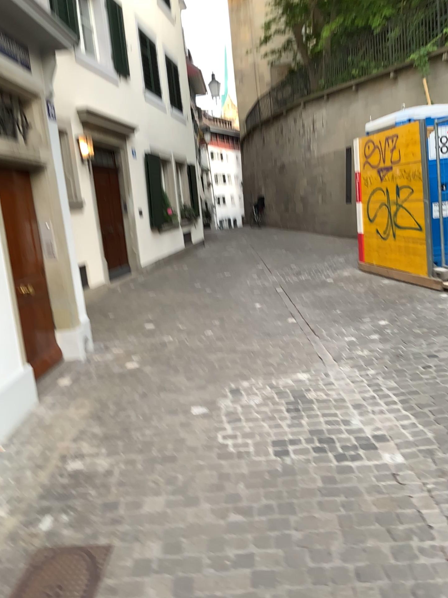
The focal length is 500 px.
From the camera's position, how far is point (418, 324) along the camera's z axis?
4.99 m

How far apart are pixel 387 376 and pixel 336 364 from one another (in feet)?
1.58

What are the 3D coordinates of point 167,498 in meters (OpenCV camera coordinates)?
(-0.29, 1.01, 2.54)

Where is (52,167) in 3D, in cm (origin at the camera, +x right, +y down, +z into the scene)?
(-157, -120, 459)

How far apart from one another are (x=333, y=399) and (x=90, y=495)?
1773 millimetres

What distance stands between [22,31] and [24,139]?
89cm

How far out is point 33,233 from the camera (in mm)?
4477

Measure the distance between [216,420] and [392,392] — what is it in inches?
50.1

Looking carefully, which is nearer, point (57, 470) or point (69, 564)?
point (69, 564)

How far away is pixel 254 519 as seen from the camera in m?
2.33

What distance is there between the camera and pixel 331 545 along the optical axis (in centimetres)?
214

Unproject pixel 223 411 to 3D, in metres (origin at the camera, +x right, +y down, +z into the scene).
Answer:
(0.00, 0.78, 3.50)

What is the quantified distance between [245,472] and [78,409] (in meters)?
1.53

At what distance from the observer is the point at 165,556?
214cm

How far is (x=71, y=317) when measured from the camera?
4.94 meters

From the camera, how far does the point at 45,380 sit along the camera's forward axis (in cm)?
424

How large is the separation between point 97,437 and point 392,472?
1.80 meters

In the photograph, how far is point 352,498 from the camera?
7.99ft

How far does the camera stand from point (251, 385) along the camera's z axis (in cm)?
392
